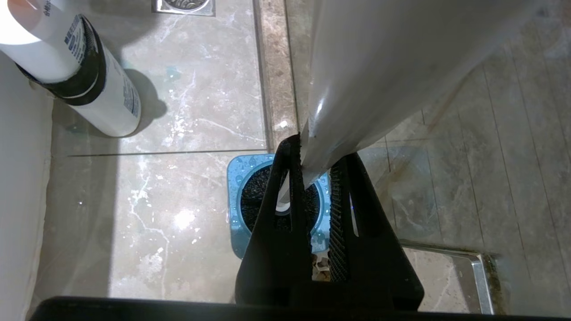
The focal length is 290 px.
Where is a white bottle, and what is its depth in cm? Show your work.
Position in the image: (96, 84)
Opposite edges: (48, 91), (94, 28)
Span in the image = sqrt((94 - 48)^2 + (91 - 28)^2) = 78 px
Real span ≈ 7.5 cm
Distance = focal length * real span / span in the image = 290 * 7.5 / 78 = 27.9 cm
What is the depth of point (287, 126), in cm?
43.7
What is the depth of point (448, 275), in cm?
47.3
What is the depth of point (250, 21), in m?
0.508
